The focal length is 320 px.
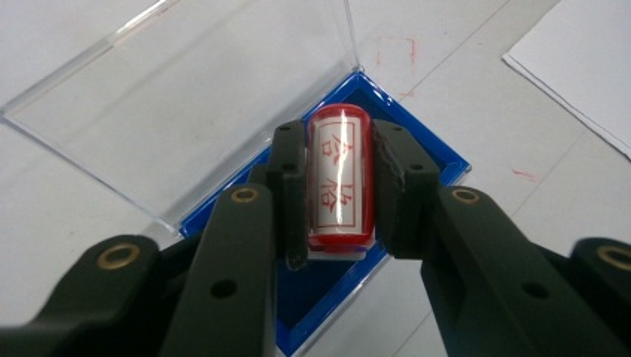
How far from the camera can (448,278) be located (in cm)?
7.5

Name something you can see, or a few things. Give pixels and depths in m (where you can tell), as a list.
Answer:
- red cylindrical stamp (338,179): 0.102 m
- clear lid (186,95)

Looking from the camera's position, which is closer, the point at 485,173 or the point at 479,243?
the point at 479,243

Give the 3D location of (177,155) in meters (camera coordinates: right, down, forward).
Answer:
(-0.081, -0.014, 0.189)

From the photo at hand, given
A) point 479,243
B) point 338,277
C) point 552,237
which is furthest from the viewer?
point 552,237

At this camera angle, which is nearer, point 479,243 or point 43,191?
point 479,243

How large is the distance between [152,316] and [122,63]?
0.20m

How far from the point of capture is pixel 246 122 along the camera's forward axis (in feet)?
0.64

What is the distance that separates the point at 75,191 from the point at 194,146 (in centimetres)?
7.1

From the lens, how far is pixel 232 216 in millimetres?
72

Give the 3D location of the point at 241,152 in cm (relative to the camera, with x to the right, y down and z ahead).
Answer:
(-4.3, -1.5, 19.0)

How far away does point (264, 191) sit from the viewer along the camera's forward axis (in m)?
0.08

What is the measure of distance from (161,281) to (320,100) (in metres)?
0.14

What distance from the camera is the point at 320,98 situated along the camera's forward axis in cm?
18.1

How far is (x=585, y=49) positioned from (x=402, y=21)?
4.72 inches

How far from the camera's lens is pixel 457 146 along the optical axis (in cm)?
19.2

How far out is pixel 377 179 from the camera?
0.10 m

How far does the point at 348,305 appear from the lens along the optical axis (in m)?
0.17
